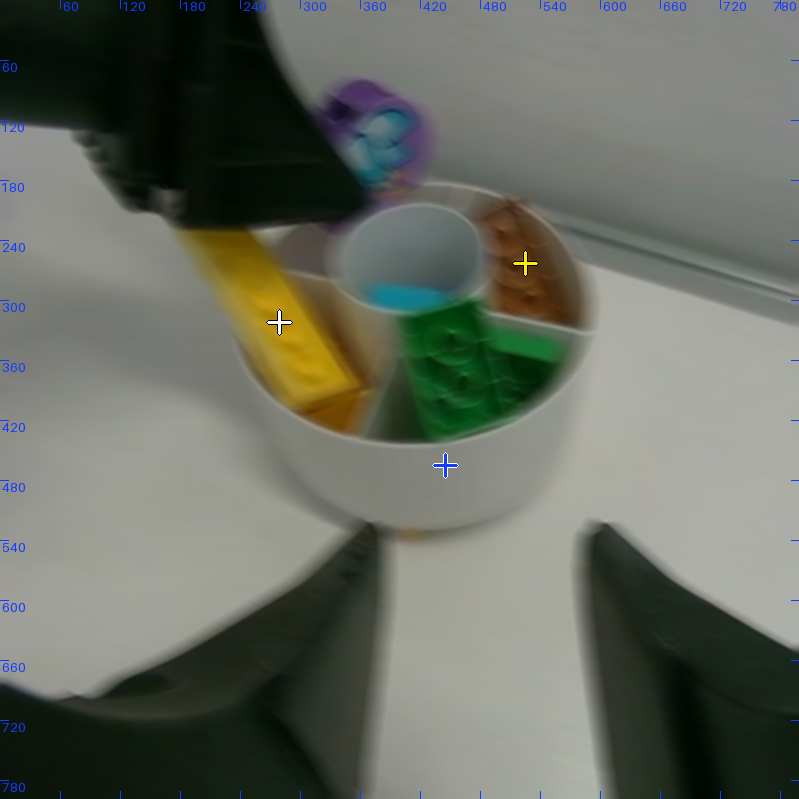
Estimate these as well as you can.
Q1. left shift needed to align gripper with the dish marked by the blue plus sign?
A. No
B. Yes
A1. B. Yes

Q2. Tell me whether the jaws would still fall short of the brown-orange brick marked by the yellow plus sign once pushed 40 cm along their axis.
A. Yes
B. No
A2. B. No

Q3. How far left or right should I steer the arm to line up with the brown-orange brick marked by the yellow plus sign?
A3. Right: 2 cm.

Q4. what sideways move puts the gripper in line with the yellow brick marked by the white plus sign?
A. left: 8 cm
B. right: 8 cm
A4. A. left: 8 cm

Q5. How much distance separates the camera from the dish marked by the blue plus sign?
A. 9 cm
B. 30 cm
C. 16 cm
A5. B. 30 cm

